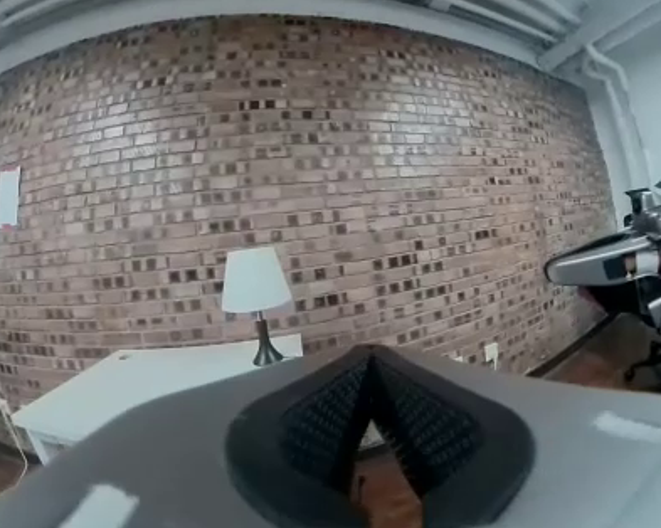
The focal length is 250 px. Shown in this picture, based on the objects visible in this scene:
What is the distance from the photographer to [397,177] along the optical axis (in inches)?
45.17

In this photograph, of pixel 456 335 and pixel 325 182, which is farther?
pixel 456 335

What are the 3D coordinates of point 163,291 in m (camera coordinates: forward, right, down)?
(1.005, -0.697, 0.132)

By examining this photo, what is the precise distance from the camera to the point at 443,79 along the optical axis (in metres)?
1.175

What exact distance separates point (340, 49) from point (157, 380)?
1.653 meters

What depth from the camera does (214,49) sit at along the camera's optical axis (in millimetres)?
964

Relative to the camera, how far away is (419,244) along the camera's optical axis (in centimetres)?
117.9

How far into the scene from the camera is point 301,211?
1.079 meters

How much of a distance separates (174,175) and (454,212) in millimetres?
1358

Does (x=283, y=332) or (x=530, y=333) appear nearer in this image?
(x=283, y=332)

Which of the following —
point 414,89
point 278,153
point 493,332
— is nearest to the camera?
point 278,153

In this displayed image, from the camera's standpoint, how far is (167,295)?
100.8 cm

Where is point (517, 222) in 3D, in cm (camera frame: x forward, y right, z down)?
(129.2, 114.1, -22.2)

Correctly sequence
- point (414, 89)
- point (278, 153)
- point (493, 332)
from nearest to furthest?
point (278, 153) → point (414, 89) → point (493, 332)

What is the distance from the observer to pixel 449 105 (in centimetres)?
118.7

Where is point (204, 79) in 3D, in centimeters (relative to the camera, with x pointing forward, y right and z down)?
(97.0, -63.3, -84.1)

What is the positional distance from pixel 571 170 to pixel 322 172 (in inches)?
79.31

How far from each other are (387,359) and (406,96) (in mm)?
1446

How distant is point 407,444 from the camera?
0.084m

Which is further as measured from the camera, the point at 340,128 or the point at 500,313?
the point at 500,313

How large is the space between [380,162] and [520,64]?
5.540ft

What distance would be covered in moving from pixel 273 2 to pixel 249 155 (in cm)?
98.3

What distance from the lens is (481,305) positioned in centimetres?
126.0
